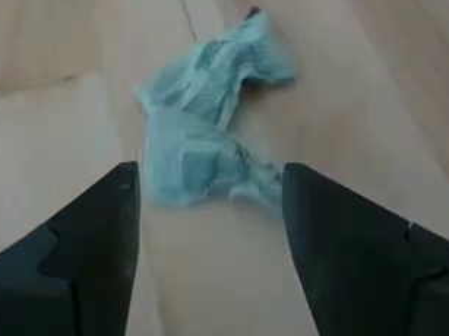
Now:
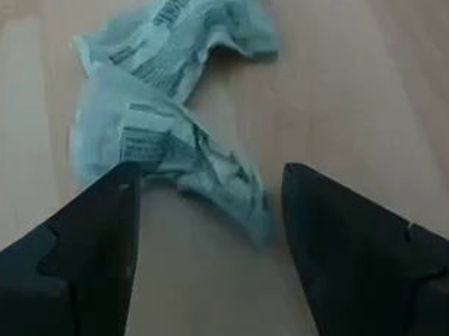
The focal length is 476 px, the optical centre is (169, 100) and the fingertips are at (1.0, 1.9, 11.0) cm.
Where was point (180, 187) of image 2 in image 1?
[231, 195]
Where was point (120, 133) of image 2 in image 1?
[181, 158]
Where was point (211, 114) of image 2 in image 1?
[249, 134]
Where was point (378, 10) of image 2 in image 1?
[373, 36]
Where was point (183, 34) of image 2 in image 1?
[219, 73]
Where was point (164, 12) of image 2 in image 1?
[202, 58]
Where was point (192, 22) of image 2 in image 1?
[224, 63]
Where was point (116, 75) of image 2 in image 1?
[171, 113]
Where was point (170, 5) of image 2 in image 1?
[206, 51]
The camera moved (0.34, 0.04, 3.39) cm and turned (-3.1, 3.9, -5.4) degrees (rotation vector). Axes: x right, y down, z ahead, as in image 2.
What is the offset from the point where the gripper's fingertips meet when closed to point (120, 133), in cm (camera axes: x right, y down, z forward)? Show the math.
Same point in image 1: (181, 158)
Lens distortion: small
Without the rotation = (181, 158) rotated by (3.1, -3.9, 5.4) degrees = (144, 131)
Parallax in x = 144 - 120 = 24 px
Pixels from centre = 144 - 169 = -25 px
Depth = (focal length · move right - pixels from centre · move ahead) / parallax = (476 · 0.34 - (-25) · 3.39) / 24 = (161.84 - (-84.75)) / 24 = 246.59 / 24 = 10.3 cm
Right of the camera = (x - centre x) · depth / focal length = (120 - 169) · 10.3 / 476 = -1.1 cm
Down from the camera = (y - centre y) · depth / focal length = (133 - 100) · 10.3 / 476 = 0.7 cm
From the fingertips = (right, down, depth) - fingertips = (-1.1, 0.7, 10.3) - (1.0, 1.9, 11.0) = (-2.1, -1.2, -0.7) cm
Between the fingers? maybe
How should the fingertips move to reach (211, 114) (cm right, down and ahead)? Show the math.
Same point in image 1: (249, 134)
Lens distortion: small
Without the rotation = (249, 134) rotated by (3.1, -3.9, 5.4) degrees = (214, 114)
Parallax in x = 214 - 211 = 3 px, too small to triangulate
Estimated depth ≈ 11.9 cm
Right of the camera = (x - centre x) · depth / focal length = (211 - 169) · 11.9 / 476 = 1.1 cm
Down from the camera = (y - centre y) · depth / focal length = (114 - 100) · 11.9 / 476 = 0.3 cm
From the fingertips = (right, down, depth) - fingertips = (1.1, 0.3, 11.9) - (1.0, 1.9, 11.0) = (0.1, -1.6, 0.9) cm
Between the fingers? maybe
